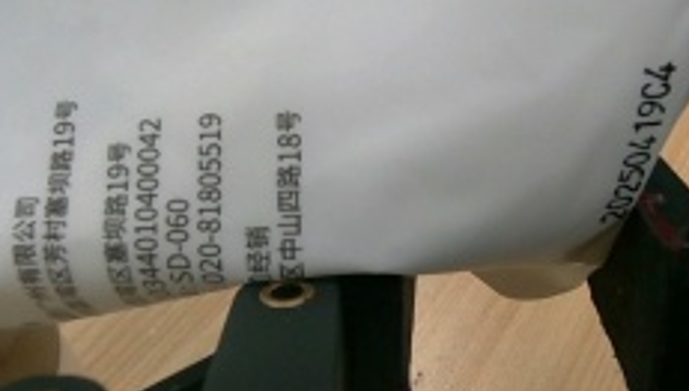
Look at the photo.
- How far is the spot at (x=595, y=132) from me, looking through this camera (cm)? Tell me briefly.
- Depth: 6.1 cm.
- distance from the spot at (x=162, y=288) to the spot at (x=371, y=52) (cm)? Tell me briefly.
- 3.1 cm
- Depth estimate for the spot at (x=93, y=58), please. [cm] Tell me briefly.
- It's 6.6 cm away.
- distance from camera to the spot at (x=371, y=52) (cm)? Tell me briefly.
- Estimated at 6.0 cm.
- How far away does the spot at (x=386, y=305) sit from the point where this was shot (cm)? Tell me briefly.
- I'd say 7.1 cm.
- how far away is the spot at (x=383, y=138) from the spot at (x=210, y=213)
[cm] Tell me briefly.
- Just about 1.8 cm.
- Find the distance between the spot at (x=162, y=288) and the camera. [cm] Tell me briefly.
- 6.8 cm or so.
